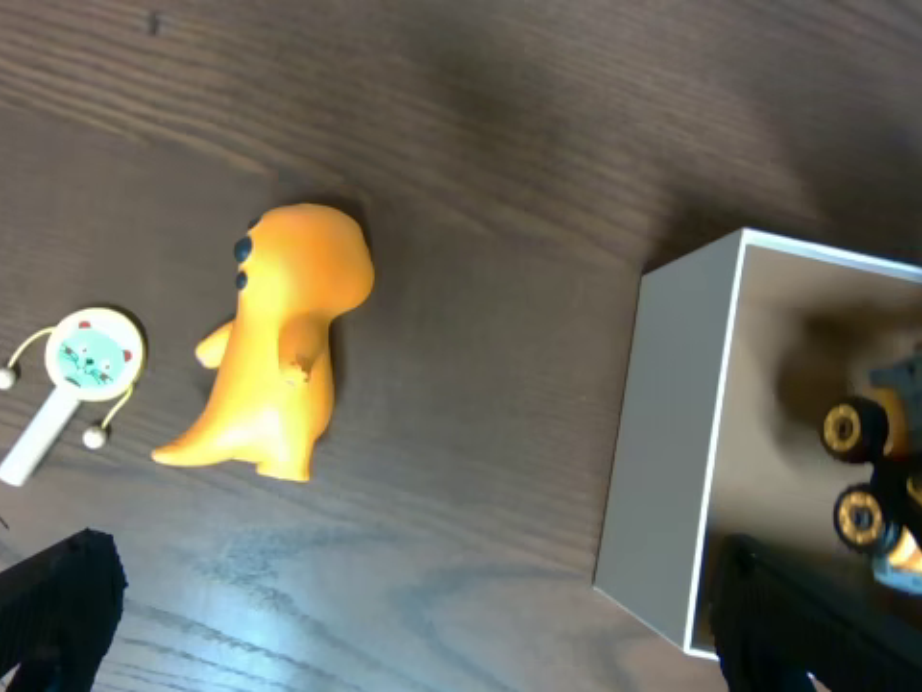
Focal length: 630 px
**Which way do you tap the orange toy at pixel (306,277), left or right in this view, to open the gap between it and the small white rattle toy at pixel (97,343)?**
Right.

**Placing cropped thumbnails of the orange toy at pixel (306,277) and the small white rattle toy at pixel (97,343) side by side in their original left-to-right order, which would be at the right end, the small white rattle toy at pixel (97,343) or the orange toy at pixel (306,277)?**
The orange toy.

